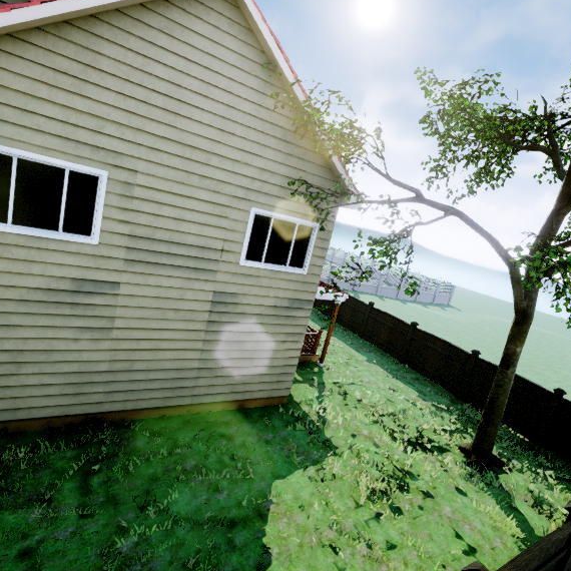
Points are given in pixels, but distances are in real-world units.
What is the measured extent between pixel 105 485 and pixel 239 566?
272 cm

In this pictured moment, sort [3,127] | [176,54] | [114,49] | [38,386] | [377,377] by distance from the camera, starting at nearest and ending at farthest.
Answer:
[3,127] < [114,49] < [176,54] < [38,386] < [377,377]

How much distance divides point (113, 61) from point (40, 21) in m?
1.05

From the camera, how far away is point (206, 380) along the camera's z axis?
815 cm

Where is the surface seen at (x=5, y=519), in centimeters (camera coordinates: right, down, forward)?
(-425, 353, 480)

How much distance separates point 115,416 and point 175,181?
17.8 ft

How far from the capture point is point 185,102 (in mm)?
6067

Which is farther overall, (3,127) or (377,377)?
(377,377)

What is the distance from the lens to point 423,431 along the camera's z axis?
33.8ft

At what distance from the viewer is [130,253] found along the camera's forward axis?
6.38m

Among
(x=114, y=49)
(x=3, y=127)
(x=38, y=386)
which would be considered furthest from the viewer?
(x=38, y=386)

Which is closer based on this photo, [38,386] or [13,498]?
[13,498]

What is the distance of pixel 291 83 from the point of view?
650 cm

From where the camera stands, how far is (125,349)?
689 cm

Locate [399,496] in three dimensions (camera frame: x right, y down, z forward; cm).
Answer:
(250, 467, 741)

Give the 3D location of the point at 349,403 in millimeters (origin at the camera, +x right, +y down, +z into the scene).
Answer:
(2064, 3861, 10806)

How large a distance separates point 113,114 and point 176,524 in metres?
7.19

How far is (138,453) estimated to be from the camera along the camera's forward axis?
21.7 ft

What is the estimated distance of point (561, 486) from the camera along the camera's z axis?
9.07 meters

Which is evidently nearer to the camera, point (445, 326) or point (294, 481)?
point (294, 481)

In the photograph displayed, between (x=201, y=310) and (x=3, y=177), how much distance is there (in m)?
4.35

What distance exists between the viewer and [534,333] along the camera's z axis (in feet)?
113

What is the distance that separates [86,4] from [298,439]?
971cm
